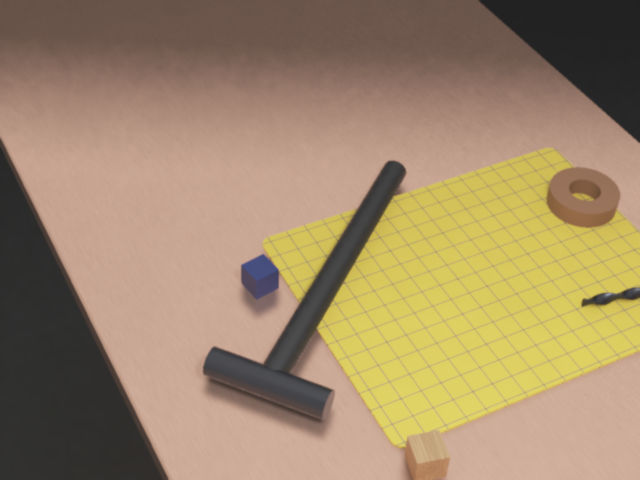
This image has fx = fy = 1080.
Of pixel 21,16 and the cube near 427,455, the one nearer the lens is the cube near 427,455.
Of pixel 413,447 and pixel 309,203, the one with the larger depth is pixel 309,203.
In this image, the depth of pixel 269,282 is roughly 98.7 cm.
Relative to the camera, the hammer near 309,314 sits at a depth of 94.7 cm.
